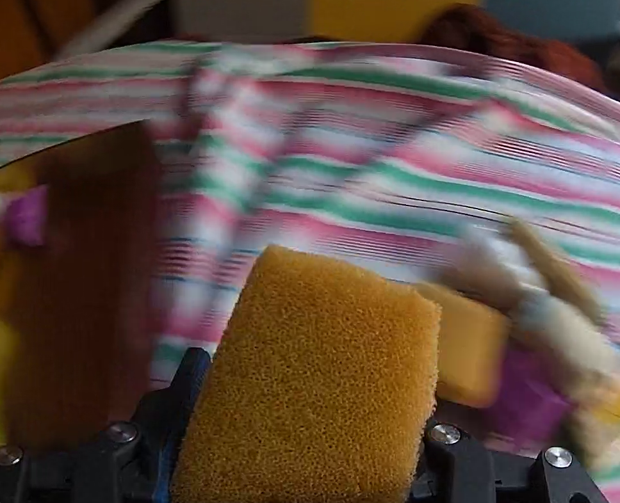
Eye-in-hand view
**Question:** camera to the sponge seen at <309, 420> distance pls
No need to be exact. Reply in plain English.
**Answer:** Roughly 0.07 metres from the viewpoint.

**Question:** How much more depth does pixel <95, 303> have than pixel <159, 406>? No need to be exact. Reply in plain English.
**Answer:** I'd say 0.19 metres.

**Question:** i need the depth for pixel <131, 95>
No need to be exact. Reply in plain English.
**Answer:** It's about 0.43 metres away.

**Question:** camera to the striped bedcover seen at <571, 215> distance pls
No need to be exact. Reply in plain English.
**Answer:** 0.30 metres or so.

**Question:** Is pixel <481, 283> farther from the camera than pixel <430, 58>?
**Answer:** No.

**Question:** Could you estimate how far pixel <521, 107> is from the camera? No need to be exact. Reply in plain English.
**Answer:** It's 0.36 metres away.

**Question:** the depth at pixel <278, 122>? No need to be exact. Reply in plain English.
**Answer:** The camera is 0.38 metres from pixel <278, 122>.

